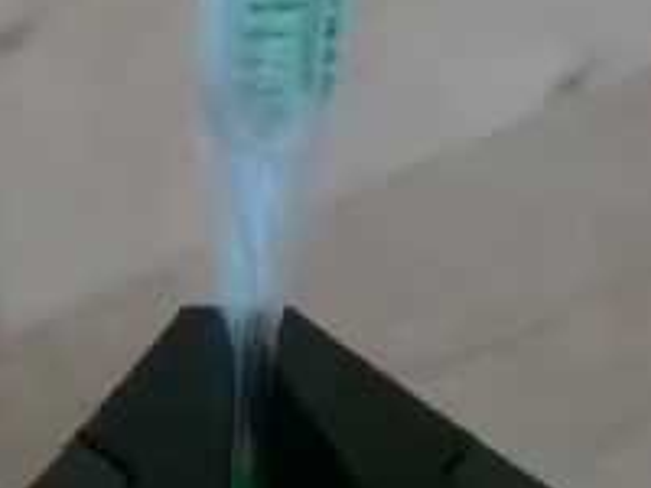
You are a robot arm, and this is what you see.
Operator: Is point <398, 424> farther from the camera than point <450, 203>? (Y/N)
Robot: N
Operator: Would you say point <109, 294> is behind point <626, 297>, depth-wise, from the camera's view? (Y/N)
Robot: N
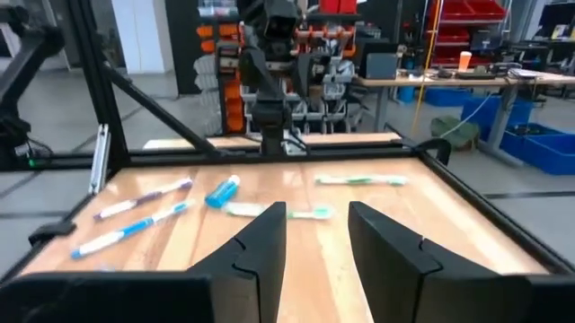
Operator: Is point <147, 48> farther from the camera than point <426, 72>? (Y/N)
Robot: Y
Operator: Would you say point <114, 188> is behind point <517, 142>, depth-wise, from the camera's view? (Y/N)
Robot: N
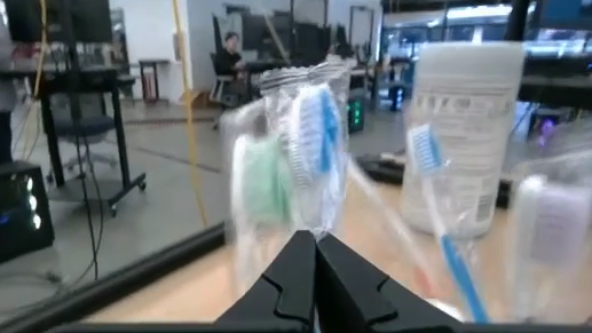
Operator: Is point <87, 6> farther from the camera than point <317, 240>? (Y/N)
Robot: Y
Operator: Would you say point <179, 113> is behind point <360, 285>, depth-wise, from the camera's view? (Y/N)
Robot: Y
